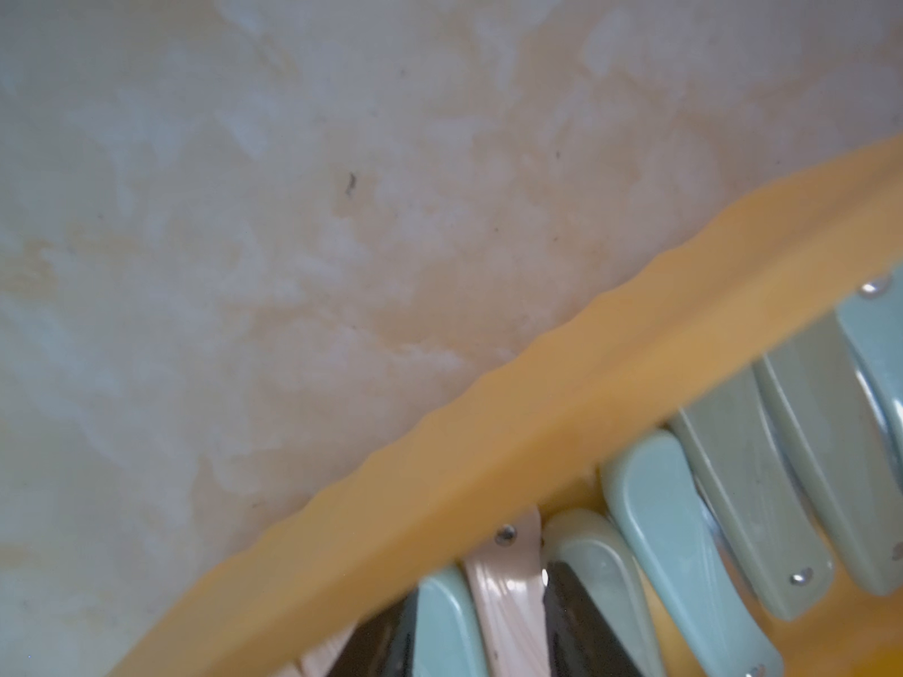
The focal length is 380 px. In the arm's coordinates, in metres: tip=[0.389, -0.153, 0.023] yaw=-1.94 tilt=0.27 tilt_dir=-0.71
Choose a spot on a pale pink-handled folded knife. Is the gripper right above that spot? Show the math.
Pale pink-handled folded knife: at (506, 577)
Going straight down, the gripper lands at: (465, 565)
Offset right in the image ~ 0.011 m
Offset up in the image ~ -0.002 m
Image right, in the arm's axes = (cos(yaw), sin(yaw)) = (cos(-1.94), sin(-1.94)) = (-0.361, -0.933)
Image up, in the arm's axes = (-sin(yaw), cos(yaw)) = (0.933, -0.361)
Move = offset right * image right + offset up * image up = 0.011 * (-0.361, -0.933) + (-0.002) * (0.933, -0.361) = (-0.006, -0.010) m
Target = tip + move = (0.389, -0.153) + (-0.006, -0.010) = (0.383, -0.163) m
Length of the move = sqrt((-0.006)**2 + (-0.010)**2) = 0.012 m
Lined up (within 0.02 m)? 0.012 < 0.02, so yes
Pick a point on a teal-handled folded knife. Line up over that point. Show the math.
Teal-handled folded knife: at (443, 621)
Going straight down, the gripper lands at: (465, 565)
Offset right in the image ~ -0.006 m
Offset up in the image ~ -0.013 m
Image right, in the arm's axes = (cos(yaw), sin(yaw)) = (cos(-1.94), sin(-1.94)) = (-0.361, -0.933)
Image up, in the arm's axes = (-sin(yaw), cos(yaw)) = (0.933, -0.361)
Move = offset right * image right + offset up * image up = -0.006 * (-0.361, -0.933) + (-0.013) * (0.933, -0.361) = (-0.010, 0.010) m
Target = tip + move = (0.389, -0.153) + (-0.010, 0.010) = (0.379, -0.143) m
Length of the move = sqrt((-0.010)**2 + 0.010**2) = 0.014 m
Lined up already (within 0.02 m)? 0.014 < 0.02, so yes
